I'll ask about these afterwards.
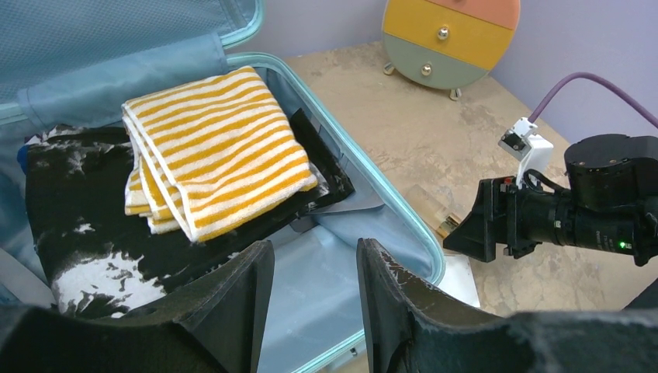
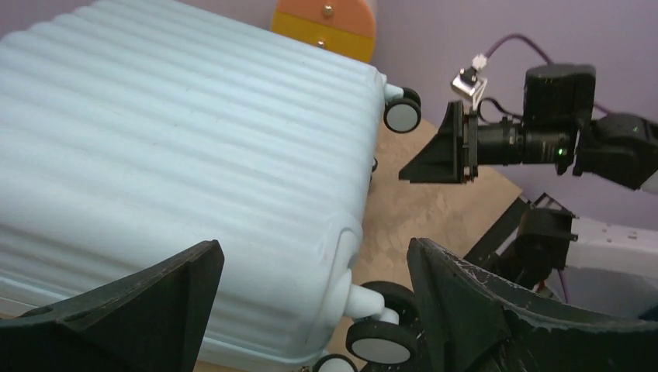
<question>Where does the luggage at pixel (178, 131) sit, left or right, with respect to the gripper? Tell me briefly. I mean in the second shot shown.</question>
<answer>My answer: left.</answer>
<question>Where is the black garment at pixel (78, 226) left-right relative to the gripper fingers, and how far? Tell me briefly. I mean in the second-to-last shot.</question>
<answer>Roughly 25.3 cm left.</answer>
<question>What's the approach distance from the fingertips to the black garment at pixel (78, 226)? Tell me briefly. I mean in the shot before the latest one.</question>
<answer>It's 11.9 cm.</answer>
